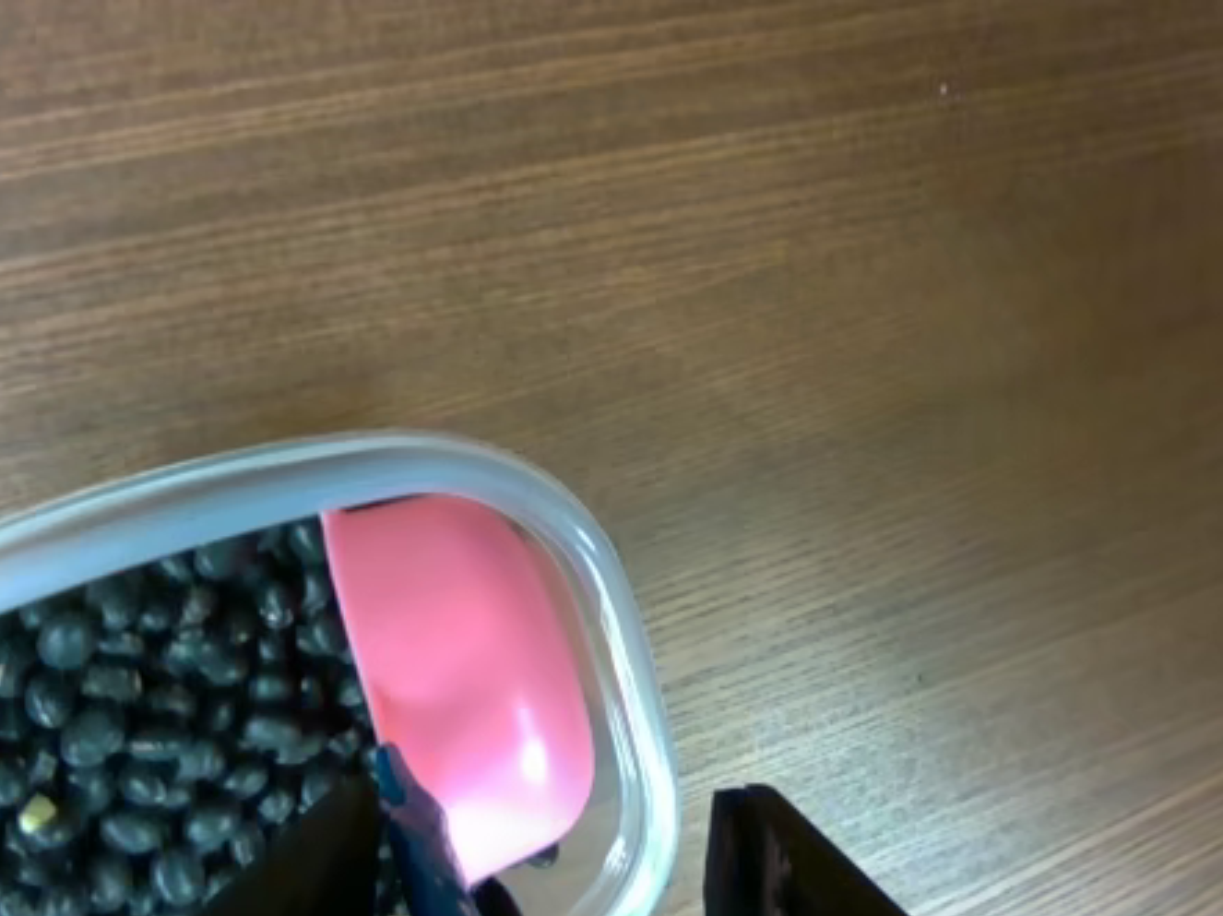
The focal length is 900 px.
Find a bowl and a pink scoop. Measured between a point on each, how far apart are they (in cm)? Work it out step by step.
Bowl: pixel (145, 516), depth ≈ 13.8 cm
Pink scoop: pixel (460, 637), depth ≈ 15.8 cm
Difference across the image ≈ 5.2 cm
Depth difference = 15.8 − 13.8 = 2.0 cm
Straight-line distance = √(difference across the image² + depth difference²) = √(5.2² + 2.0²) = 5.6 cm
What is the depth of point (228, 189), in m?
0.199
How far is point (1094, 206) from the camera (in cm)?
26.6
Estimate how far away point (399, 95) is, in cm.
20.6
